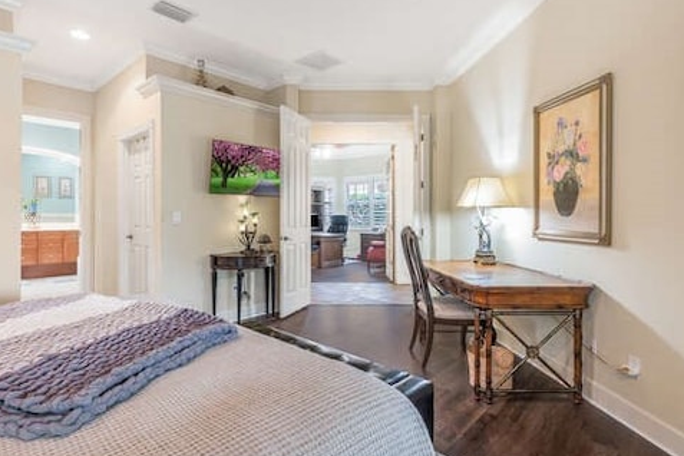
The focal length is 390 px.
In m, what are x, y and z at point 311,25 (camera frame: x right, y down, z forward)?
(-0.27, -1.72, 3.32)

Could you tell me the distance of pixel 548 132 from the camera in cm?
286

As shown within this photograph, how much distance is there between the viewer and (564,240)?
2699 mm

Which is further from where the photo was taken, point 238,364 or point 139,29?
point 139,29

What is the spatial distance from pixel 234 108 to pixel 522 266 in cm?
316

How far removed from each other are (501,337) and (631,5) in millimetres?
2480

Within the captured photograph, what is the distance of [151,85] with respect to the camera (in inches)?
138

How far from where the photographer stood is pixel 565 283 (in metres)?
2.53

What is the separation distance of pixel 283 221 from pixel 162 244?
4.25 feet

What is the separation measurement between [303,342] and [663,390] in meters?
1.80

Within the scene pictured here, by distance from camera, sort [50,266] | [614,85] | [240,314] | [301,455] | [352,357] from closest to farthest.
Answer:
[301,455]
[352,357]
[614,85]
[240,314]
[50,266]

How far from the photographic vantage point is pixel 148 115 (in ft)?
12.0

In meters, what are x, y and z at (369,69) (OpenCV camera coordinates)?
(0.27, -1.71, 4.29)

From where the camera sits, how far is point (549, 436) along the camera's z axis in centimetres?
209

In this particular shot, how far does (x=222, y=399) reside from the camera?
3.03ft

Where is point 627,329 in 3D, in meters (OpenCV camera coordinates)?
(1.52, 0.55, 2.27)

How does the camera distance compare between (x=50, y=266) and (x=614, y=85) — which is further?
(x=50, y=266)

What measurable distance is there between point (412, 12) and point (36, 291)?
588cm

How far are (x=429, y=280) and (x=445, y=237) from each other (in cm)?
129

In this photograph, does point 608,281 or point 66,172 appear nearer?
point 608,281

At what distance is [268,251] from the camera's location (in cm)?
428

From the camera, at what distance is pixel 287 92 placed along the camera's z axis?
4.50 meters

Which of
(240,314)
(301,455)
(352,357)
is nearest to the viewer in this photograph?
(301,455)
